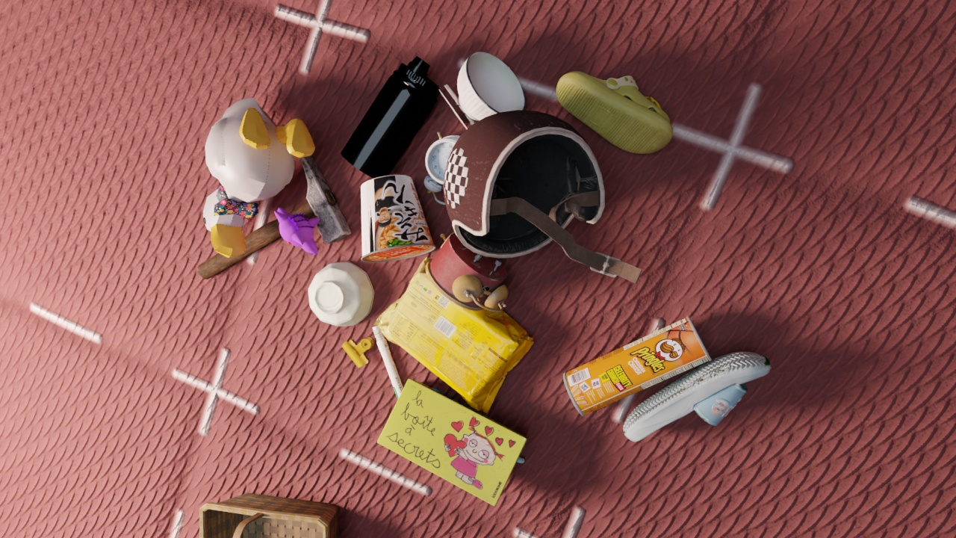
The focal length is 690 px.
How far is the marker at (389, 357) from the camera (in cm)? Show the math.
Edge pixels: (375, 325), (400, 395)
Physical size across the line of sight ≈ 13.0 cm
Size in pixels = √((400 − 375)² + (395 − 325)²) = 74 px
Distance = focal length × physical size ÷ size in pixels = 690 × 13.0 ÷ 74 = 121.2 cm
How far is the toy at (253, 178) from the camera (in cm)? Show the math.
Edge pixels: (302, 122), (214, 251)
Physical size across the line of sight ≈ 25.9 cm
Size in pixels = √((302 − 214)² + (251 − 122)²) = 156 px
Distance = focal length × physical size ÷ size in pixels = 690 × 25.9 ÷ 156 = 114.6 cm
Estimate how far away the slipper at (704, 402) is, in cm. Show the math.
Edge pixels: (629, 440), (764, 356)
Physical size across the line of sight ≈ 24.3 cm
Size in pixels = √((764 − 629)² + (440 − 356)²) = 159 px
Distance = focal length × physical size ÷ size in pixels = 690 × 24.3 ÷ 159 = 105.5 cm
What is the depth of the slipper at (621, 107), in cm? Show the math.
Edge pixels: (568, 72), (667, 144)
Physical size across the line of sight ≈ 18.8 cm
Size in pixels = √((667 − 568)² + (144 − 72)²) = 122 px
Distance = focal length × physical size ÷ size in pixels = 690 × 18.8 ÷ 122 = 106.3 cm
